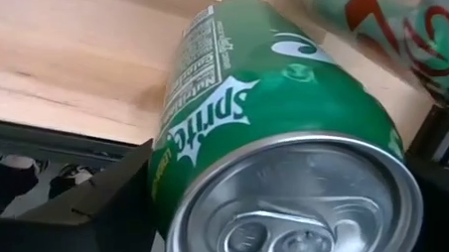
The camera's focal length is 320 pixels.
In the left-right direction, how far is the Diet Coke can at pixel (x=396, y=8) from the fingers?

Something like 2.6 cm to the right.

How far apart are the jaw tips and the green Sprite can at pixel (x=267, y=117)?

Around 4.7 cm to the green Sprite can at pixel (x=267, y=117).

